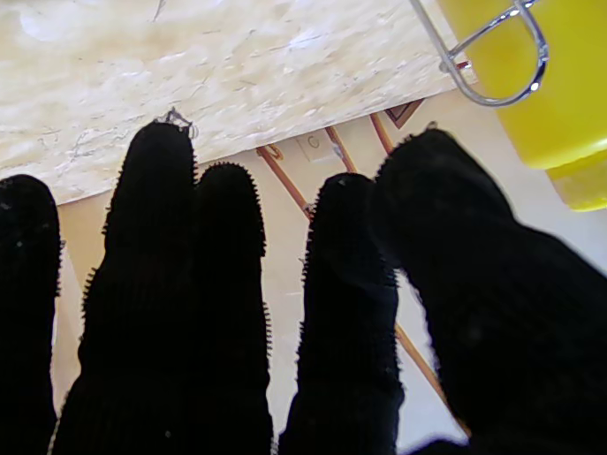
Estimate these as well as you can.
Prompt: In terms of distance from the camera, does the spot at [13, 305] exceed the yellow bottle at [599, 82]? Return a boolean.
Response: False

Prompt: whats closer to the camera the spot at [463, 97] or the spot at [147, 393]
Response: The spot at [147, 393], it seems.

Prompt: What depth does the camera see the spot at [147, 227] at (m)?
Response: 0.084 m or so.

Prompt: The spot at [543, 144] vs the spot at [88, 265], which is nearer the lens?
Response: The closer one is the spot at [543, 144].

